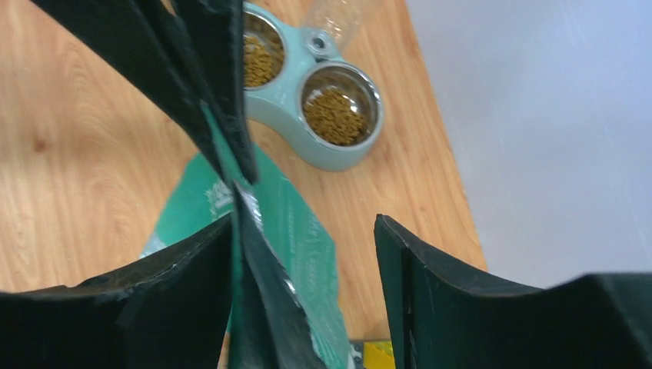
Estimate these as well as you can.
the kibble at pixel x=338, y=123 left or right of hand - Right.
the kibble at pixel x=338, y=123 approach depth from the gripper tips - 30.2 centimeters.
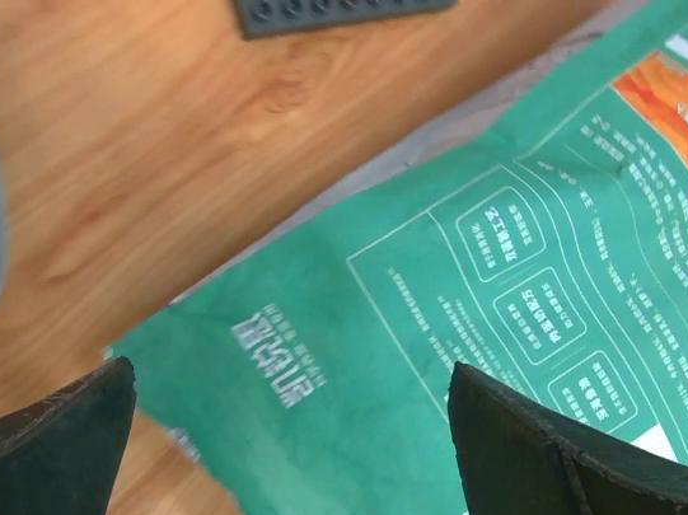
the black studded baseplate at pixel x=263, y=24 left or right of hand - Left.
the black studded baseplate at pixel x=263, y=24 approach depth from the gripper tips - 17.6 centimeters.
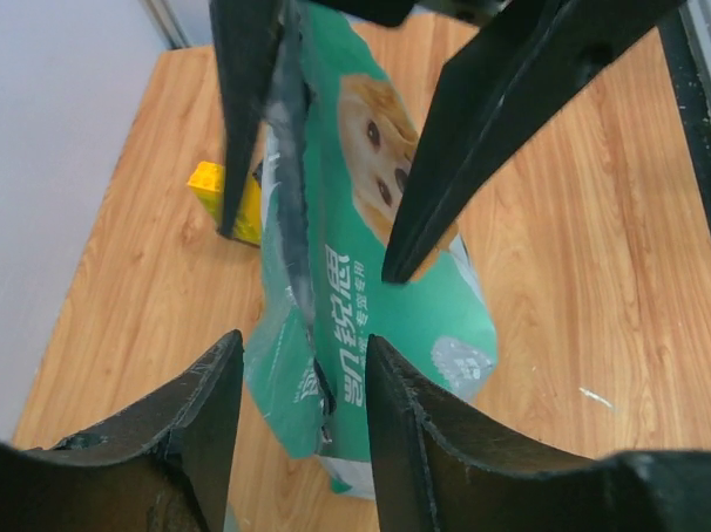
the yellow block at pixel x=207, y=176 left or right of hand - Left.
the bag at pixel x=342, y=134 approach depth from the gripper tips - 12.5 centimeters.
